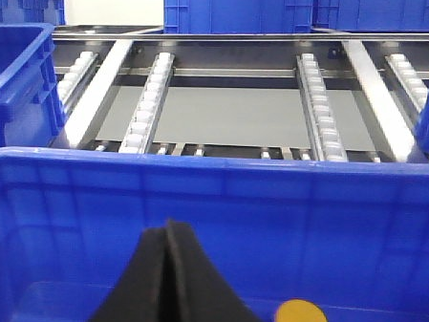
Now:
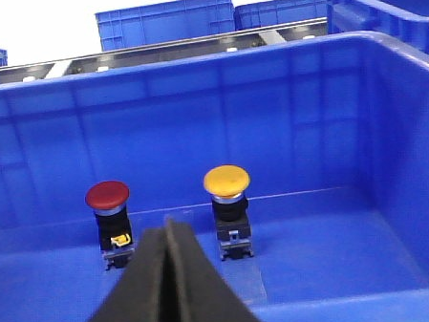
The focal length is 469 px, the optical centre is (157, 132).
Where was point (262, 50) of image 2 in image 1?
[368, 170]
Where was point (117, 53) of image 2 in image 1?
[181, 39]
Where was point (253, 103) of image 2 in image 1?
[344, 221]
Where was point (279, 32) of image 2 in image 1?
[364, 44]
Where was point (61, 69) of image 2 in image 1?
[122, 50]
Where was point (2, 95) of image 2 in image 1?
[64, 164]
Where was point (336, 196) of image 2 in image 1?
out of view
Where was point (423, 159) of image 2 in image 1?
out of view
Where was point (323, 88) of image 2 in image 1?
out of view
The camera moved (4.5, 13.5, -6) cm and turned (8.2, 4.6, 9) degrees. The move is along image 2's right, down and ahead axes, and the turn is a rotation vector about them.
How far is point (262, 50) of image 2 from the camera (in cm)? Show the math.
Match in image 1: (368, 170)
Lens distortion: small
With the camera's turn undone = (368, 170) rotated by (-8.2, -4.6, -9) degrees = (336, 206)
Disparity in y = 206 - 50 = 156 px
Pixels from centre = 206 - 132 = 74 px
Depth = (focal length * move down - pixels from centre * move ahead) / disparity = (469 * 13.5 - 74 * (-6)) / 156 = (6331.5 - (-444)) / 156 = 6775.5 / 156 = 43.4 cm
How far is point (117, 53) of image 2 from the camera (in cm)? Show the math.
Match in image 1: (181, 39)
Lens distortion: small
With the camera's turn undone = (181, 39) rotated by (-8.2, -4.6, -9) degrees = (134, 107)
Disparity in y = 107 - 53 = 54 px
Pixels from centre = 107 - 132 = -25 px
Depth = (focal length * move down - pixels from centre * move ahead) / disparity = (469 * 13.5 - (-25) * (-6)) / 54 = (6331.5 - 150) / 54 = 6181.5 / 54 = 114.5 cm
